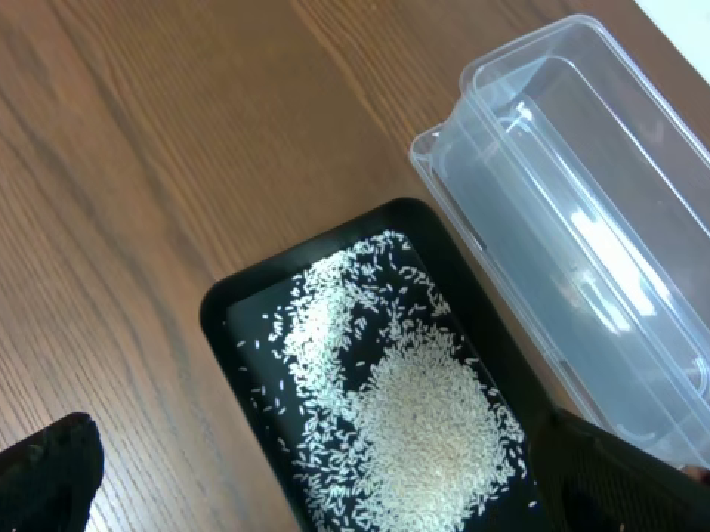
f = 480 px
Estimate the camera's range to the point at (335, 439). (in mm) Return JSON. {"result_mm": 332}
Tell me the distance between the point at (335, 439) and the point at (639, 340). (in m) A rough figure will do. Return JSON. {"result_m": 0.20}
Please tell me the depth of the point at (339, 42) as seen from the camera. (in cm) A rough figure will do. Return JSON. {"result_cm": 43}
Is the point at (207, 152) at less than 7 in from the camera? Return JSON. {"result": false}
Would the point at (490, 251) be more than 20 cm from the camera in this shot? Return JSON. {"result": true}
